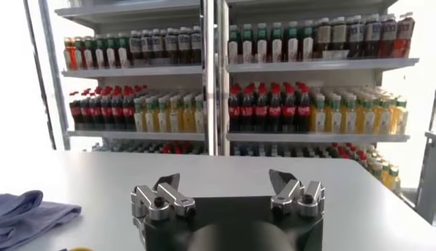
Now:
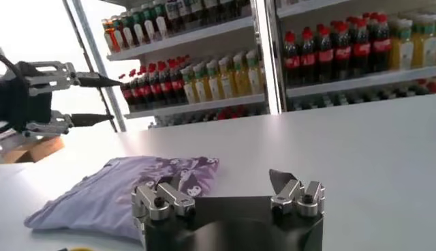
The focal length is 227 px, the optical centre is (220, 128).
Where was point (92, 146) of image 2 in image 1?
[15, 161]
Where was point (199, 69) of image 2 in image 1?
[152, 102]
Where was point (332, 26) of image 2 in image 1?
[270, 87]
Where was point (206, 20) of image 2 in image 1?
[164, 60]
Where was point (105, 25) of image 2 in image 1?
[67, 43]
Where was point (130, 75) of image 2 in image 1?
[83, 93]
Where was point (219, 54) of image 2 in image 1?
[173, 91]
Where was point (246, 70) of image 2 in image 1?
[193, 110]
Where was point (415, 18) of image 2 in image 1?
[328, 95]
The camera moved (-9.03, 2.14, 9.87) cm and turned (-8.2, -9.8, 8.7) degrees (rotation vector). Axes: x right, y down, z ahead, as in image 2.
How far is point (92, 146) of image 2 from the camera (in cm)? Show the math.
In image 1: (15, 161)
Lens distortion: small
Without the rotation = (15, 161) rotated by (8.2, 9.8, -8.7) degrees = (83, 150)
Parallax in x = 83 - 92 = -9 px, too small to triangulate
Depth by eye ≈ 72.3 cm
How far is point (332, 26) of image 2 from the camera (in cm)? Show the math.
In image 1: (270, 87)
Lens distortion: small
Without the rotation = (270, 87) rotated by (8.2, 9.8, -8.7) degrees = (305, 38)
Parallax in x = 305 - 332 = -27 px
Pixels from centre = 305 - 220 = 85 px
Depth = (focal length * move right - pixels from centre * move ahead) / parallax = (227 * (-9.03) - 85 * 9.87) / (-27) = (-2049.81 - 838.95) / (-27) = -2888.76 / (-27) = 107.0 cm
